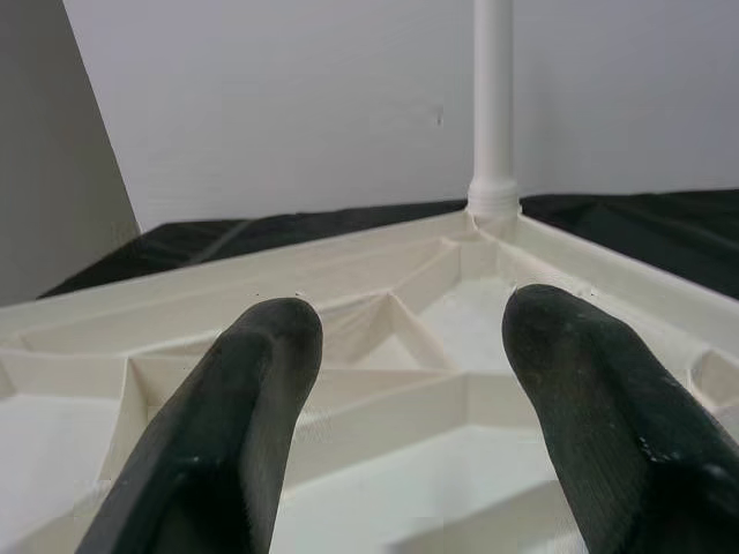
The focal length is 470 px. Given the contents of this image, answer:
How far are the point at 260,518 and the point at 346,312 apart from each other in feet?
0.73

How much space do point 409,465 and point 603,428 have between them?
0.15m

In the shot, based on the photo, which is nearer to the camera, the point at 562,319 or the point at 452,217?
the point at 562,319

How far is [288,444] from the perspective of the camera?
0.09 m

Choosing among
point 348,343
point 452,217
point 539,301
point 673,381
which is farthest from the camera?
point 452,217

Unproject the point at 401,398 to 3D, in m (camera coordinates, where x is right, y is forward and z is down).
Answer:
(0.011, 0.215, 0.055)

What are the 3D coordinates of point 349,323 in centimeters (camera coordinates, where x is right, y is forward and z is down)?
(-1.6, 27.6, 2.7)

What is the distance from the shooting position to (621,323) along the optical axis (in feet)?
0.25

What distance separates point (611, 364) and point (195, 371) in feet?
0.20

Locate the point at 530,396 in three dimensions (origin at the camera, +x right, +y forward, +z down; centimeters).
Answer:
(3.1, 9.4, 2.4)

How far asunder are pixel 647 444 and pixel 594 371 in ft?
0.04

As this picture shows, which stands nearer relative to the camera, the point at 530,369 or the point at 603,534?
the point at 603,534

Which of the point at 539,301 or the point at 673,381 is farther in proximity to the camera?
the point at 539,301

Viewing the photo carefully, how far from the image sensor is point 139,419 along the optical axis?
0.24m

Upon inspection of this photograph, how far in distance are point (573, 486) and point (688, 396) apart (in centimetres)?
2.4

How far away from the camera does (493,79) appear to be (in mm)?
403

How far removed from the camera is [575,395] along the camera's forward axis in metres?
0.07

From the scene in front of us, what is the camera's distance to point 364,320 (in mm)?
288

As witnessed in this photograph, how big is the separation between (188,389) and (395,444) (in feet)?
0.54

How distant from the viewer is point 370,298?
0.984ft

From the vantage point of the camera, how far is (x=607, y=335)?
7.3 centimetres

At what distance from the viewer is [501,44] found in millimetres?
394

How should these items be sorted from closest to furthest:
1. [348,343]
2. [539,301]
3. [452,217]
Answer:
[539,301]
[348,343]
[452,217]
